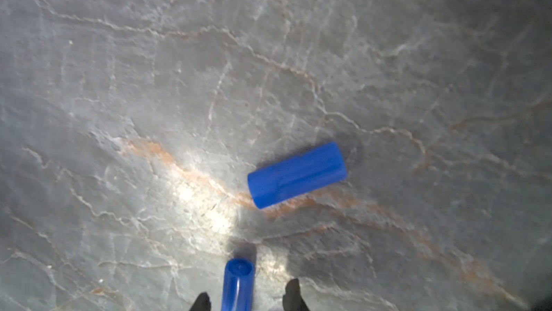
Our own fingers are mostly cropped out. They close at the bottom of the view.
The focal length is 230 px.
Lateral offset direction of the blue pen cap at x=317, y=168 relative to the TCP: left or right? right
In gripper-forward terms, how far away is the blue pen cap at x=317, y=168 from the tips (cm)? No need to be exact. about 1 centimeter
